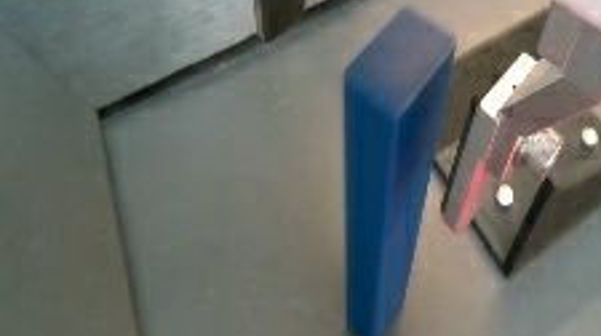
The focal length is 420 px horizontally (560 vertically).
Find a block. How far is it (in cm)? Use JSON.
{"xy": [396, 86], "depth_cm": 11.9}
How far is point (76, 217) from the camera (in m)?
0.251
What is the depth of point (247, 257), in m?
0.267
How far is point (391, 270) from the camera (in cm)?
18.5
